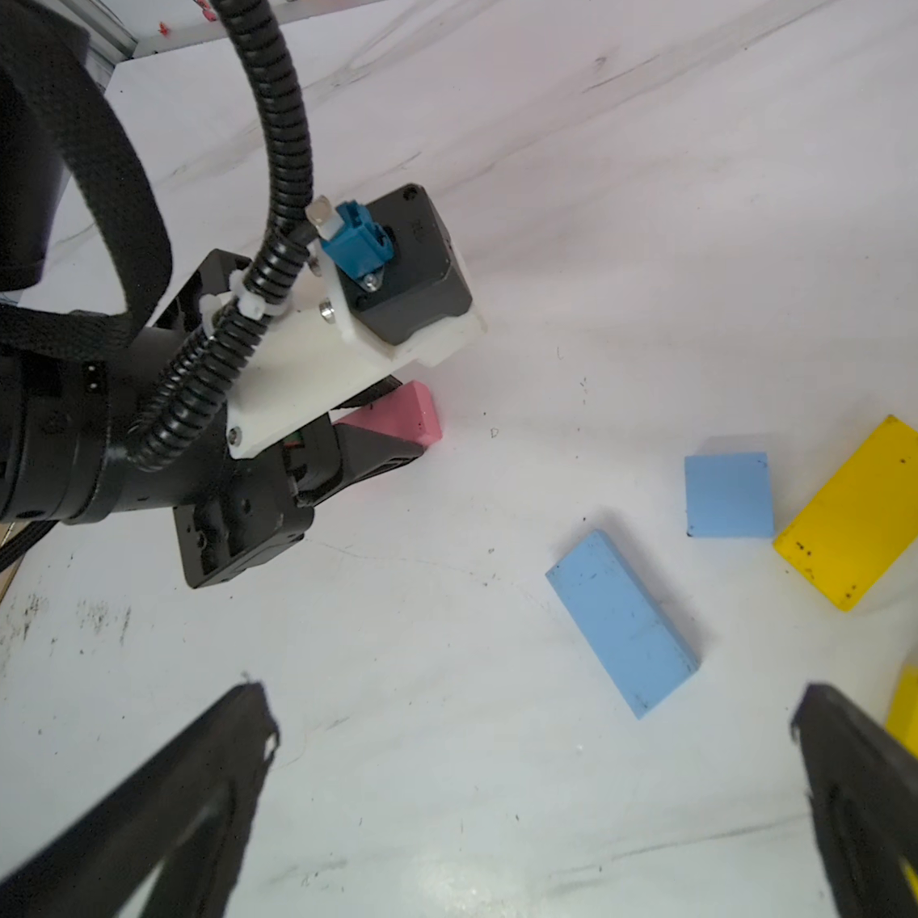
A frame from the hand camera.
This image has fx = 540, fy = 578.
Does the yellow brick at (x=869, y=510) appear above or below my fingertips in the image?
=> above
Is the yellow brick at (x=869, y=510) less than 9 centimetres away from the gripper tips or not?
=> no
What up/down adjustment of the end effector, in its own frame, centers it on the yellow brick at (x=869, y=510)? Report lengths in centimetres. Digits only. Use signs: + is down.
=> 2.4
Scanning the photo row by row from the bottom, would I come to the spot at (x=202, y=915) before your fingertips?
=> yes
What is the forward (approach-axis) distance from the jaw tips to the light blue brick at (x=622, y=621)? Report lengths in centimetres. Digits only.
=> 9.2
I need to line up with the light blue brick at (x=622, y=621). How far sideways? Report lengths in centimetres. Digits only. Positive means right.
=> 3.6
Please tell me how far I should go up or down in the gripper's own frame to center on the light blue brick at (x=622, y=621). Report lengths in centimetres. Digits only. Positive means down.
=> 7.2
